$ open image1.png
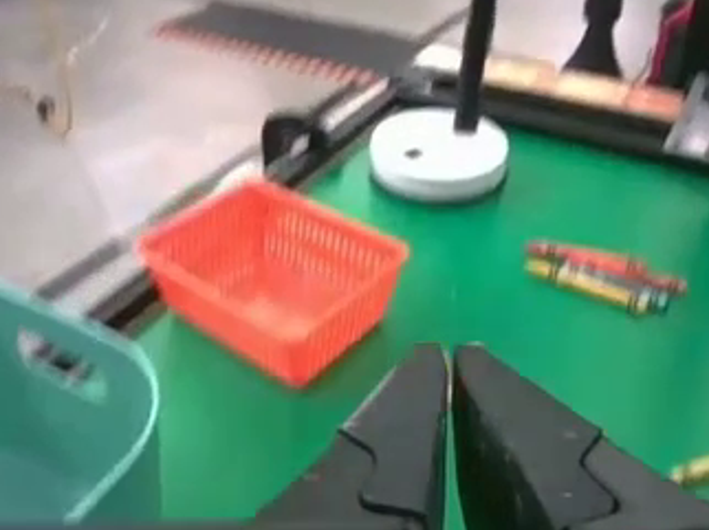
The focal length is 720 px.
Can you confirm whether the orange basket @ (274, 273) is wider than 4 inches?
Yes

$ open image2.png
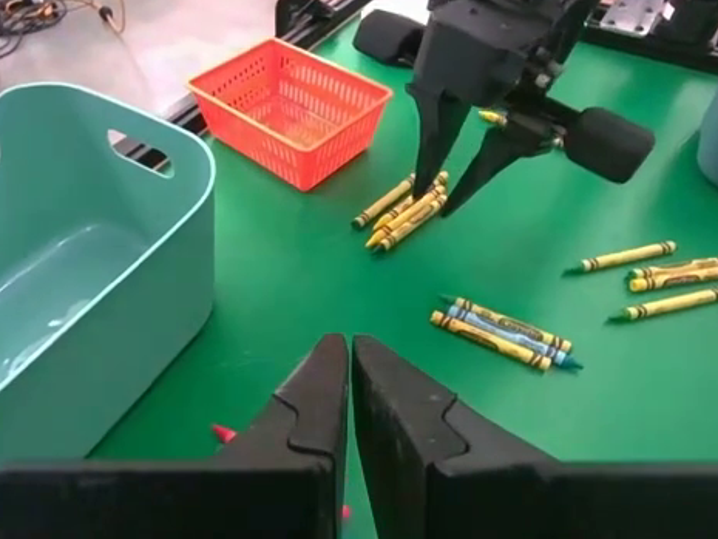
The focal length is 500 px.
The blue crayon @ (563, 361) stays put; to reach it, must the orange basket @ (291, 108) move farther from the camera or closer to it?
Closer

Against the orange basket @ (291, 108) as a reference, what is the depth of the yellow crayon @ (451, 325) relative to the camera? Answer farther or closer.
Closer

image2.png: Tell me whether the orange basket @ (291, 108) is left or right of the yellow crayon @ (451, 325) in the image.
Left

